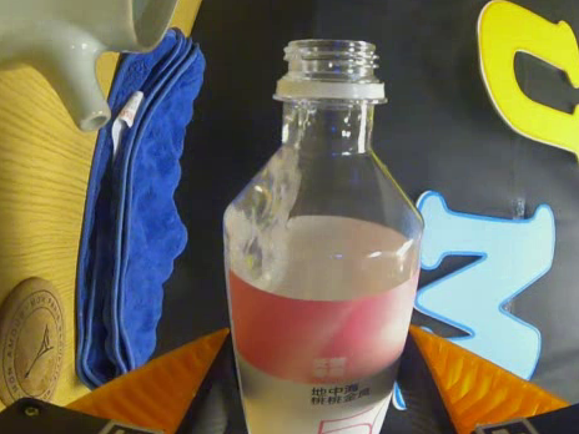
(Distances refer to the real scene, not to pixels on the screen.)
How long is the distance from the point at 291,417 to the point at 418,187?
1.555 ft

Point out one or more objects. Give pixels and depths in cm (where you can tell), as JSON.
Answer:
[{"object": "coaster", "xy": [28, 339], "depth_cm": 15.1}, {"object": "tilted water bottle", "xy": [322, 262]}]

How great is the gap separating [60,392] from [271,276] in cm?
20.4

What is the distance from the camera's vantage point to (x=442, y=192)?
0.543 m

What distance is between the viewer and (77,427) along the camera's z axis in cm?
7.0

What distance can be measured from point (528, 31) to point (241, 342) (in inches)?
28.46

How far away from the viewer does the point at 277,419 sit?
114mm

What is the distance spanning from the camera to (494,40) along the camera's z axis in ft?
1.764

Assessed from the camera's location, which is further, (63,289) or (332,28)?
(332,28)

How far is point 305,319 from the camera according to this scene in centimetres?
9.3

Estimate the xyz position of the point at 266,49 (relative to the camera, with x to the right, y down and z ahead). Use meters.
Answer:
(-0.034, -0.255, 0.501)

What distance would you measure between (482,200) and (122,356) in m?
0.530

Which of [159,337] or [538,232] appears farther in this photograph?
[538,232]

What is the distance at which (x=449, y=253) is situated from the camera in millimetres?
538

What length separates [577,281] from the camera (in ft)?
2.053

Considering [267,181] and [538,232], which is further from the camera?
[538,232]

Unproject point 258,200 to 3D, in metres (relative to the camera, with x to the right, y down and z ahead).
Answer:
(-0.008, -0.005, 0.099)

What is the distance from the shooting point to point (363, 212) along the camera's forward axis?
0.093m
